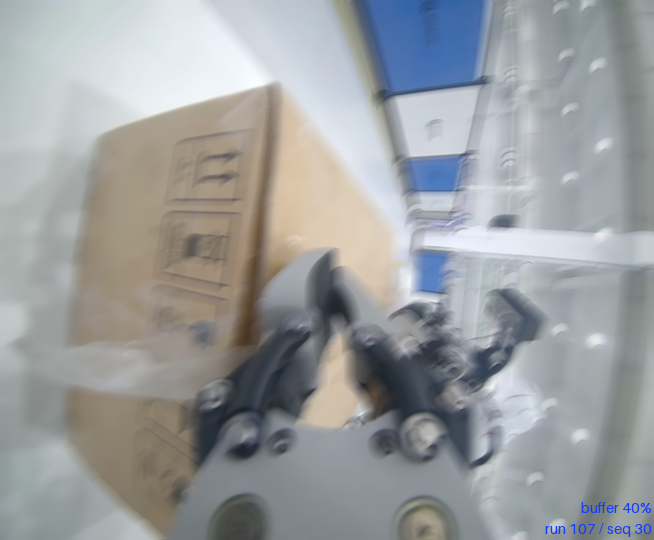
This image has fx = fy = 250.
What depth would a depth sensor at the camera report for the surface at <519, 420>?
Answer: About 0.330 m.
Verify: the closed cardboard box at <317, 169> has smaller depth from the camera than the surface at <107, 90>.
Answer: Yep.
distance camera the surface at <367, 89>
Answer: About 2.336 m.
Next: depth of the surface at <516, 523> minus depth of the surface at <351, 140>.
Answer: About 2.291 m.
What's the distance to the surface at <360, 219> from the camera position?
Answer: About 0.209 m.
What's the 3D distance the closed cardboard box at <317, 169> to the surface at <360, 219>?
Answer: About 0.080 m.
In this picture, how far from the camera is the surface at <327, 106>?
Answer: About 1.696 m.
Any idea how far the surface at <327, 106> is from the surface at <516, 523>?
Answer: About 7.976 m.
